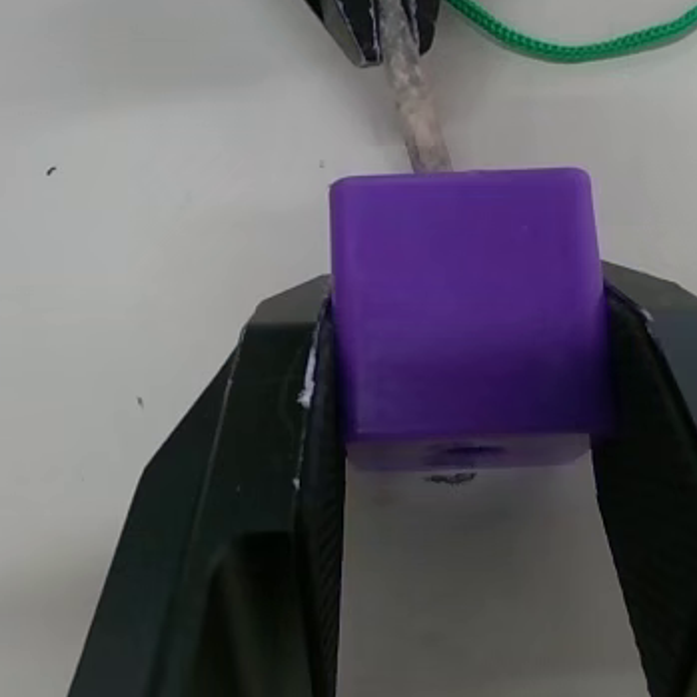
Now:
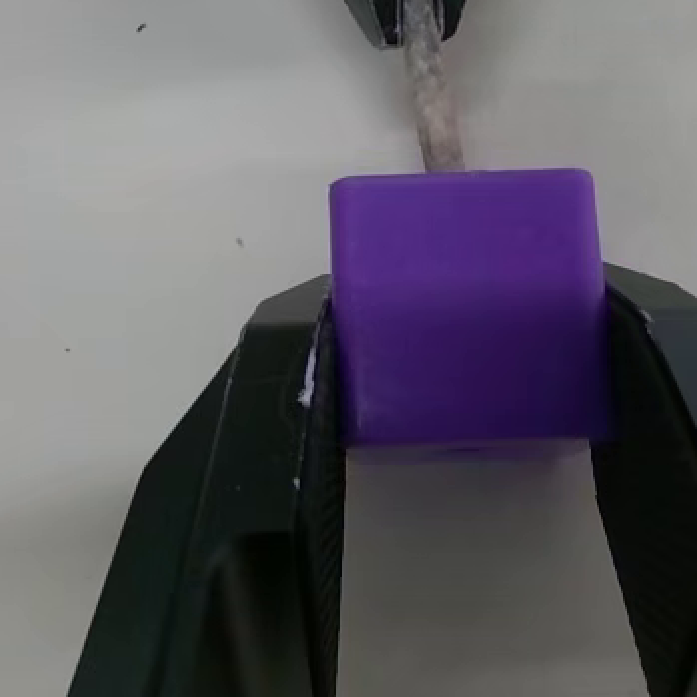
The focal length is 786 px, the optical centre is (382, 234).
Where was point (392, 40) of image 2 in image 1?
moved
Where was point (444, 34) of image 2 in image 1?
moved
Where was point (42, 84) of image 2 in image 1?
out of view
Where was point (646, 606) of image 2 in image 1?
on the gripper
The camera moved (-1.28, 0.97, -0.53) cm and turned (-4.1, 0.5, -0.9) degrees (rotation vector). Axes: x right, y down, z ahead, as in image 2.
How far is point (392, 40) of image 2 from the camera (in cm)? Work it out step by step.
In image 1: it moved, so can't triangulate
Depth ≈ 10.0 cm
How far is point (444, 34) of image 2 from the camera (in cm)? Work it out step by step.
In image 1: it moved, so can't triangulate
Depth ≈ 10.0 cm
